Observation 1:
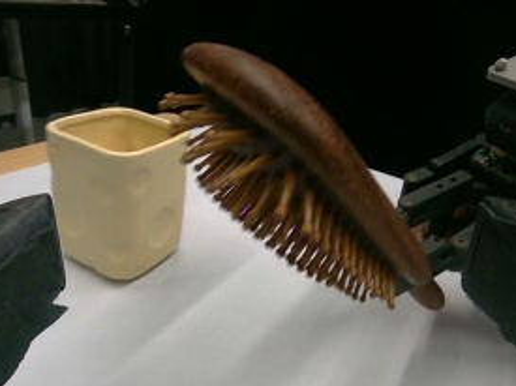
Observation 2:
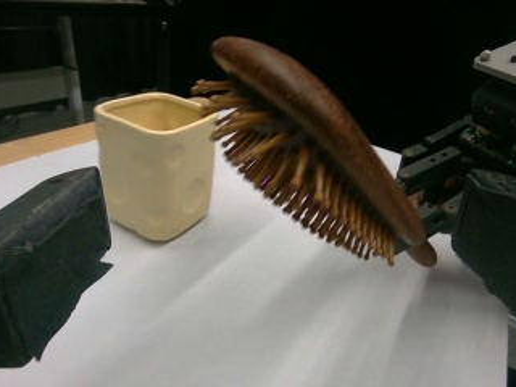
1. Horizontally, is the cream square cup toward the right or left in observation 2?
left
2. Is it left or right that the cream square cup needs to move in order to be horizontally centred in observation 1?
right
